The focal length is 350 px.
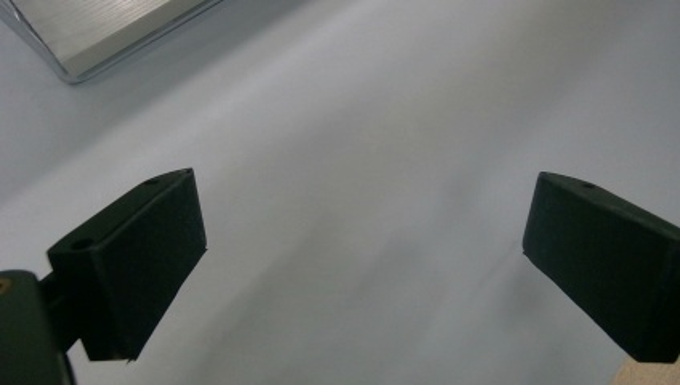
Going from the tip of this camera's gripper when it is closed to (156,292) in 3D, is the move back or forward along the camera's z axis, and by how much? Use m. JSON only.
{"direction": "back", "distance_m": 0.040}

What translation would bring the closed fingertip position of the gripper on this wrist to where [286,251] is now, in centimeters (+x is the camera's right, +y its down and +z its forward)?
(-3.0, 1.5, 1.7)

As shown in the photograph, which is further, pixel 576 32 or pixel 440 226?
pixel 576 32

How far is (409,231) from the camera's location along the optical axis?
13.0 cm

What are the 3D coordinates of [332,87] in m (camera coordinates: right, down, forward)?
(-0.003, -0.050, 0.168)

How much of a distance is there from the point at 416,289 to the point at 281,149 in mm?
80

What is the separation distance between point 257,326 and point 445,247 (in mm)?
71

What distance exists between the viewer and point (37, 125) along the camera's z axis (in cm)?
16.8

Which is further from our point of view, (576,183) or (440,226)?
(440,226)

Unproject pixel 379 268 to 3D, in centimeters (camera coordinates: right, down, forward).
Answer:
(1.5, 2.7, 12.4)

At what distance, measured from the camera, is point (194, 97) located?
0.559 ft

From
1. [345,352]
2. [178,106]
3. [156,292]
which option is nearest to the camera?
[156,292]

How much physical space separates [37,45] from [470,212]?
0.732 ft

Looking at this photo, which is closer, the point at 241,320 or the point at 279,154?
the point at 241,320

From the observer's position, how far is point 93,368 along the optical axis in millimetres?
97

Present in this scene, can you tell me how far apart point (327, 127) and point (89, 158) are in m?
0.110

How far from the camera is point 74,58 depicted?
168 mm

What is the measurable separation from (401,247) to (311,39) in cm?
12.2

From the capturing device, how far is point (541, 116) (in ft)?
0.497

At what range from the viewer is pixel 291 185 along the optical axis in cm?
14.3

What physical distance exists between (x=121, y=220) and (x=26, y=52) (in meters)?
0.206

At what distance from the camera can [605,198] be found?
0.241ft

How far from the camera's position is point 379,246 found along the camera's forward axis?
0.128 meters

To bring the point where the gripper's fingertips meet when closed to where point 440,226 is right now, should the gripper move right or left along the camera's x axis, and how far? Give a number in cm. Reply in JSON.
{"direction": "right", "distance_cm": 2.8}

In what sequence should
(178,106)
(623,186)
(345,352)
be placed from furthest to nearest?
(178,106)
(623,186)
(345,352)

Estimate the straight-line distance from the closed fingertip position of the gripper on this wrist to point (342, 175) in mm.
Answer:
35

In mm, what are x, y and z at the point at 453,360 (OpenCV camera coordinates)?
(36, 53, 109)
